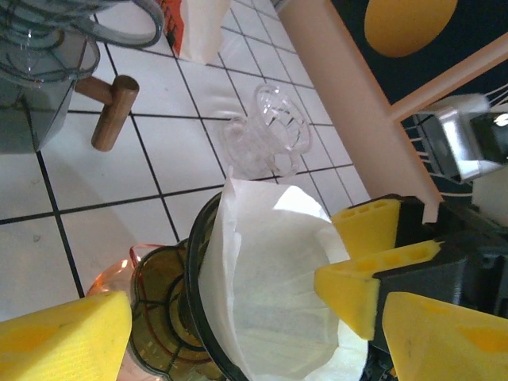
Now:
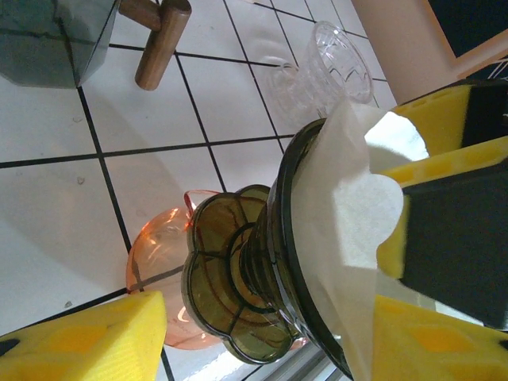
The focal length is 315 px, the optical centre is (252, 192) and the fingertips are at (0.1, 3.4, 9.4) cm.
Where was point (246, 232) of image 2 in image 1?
[180, 281]
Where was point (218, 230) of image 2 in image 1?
[159, 280]
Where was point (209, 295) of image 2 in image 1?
[150, 339]
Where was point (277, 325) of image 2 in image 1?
[213, 365]
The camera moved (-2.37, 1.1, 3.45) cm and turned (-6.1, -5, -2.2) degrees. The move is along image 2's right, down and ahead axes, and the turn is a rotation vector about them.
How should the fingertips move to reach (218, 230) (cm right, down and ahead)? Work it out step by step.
Same point in image 1: (159, 280)
Lens distortion: small
Corrected for the turn = (159, 280) rotated by (6.1, 5, 2.2) degrees = (187, 240)
Parallax in x = 187 − 218 = -31 px
Pixels from centre = 187 − 252 = -65 px
Depth = (focal length × move right − pixels from centre × move ahead) / parallax = (315 × (-2.37) − (-65) × 3.45) / (-31) = (-746.55 − (-224.25)) / (-31) = -522.3 / (-31) = 16.8 cm
Right of the camera = (x − centre x) × depth / focal length = (218 − 252) × 16.8 / 315 = -1.8 cm
Down from the camera = (y − centre y) × depth / focal length = (230 − 192) × 16.8 / 315 = 2.0 cm
From the fingertips = (right, down, depth) − fingertips = (-1.8, 2.0, 16.8) − (0.1, 3.4, 9.4) = (-1.9, -1.4, 7.4) cm
Between the fingers? no
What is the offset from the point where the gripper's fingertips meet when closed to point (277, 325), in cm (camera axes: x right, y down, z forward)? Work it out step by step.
Same point in image 1: (213, 365)
Lens distortion: small
Corrected for the turn = (213, 365) rotated by (6.1, 5, 2.2) degrees = (236, 322)
Parallax in x = 236 − 277 = -41 px
Pixels from centre = 236 − 252 = -16 px
Depth = (focal length × move right − pixels from centre × move ahead) / parallax = (315 × (-2.37) − (-16) × 3.45) / (-41) = (-746.55 − (-55.2)) / (-41) = -691.35 / (-41) = 16.9 cm
Right of the camera = (x − centre x) × depth / focal length = (277 − 252) × 16.9 / 315 = 1.3 cm
Down from the camera = (y − centre y) × depth / focal length = (325 − 192) × 16.9 / 315 = 7.1 cm
From the fingertips = (right, down, depth) − fingertips = (1.3, 7.1, 16.9) − (0.1, 3.4, 9.4) = (1.2, 3.7, 7.5) cm
Between the fingers? no
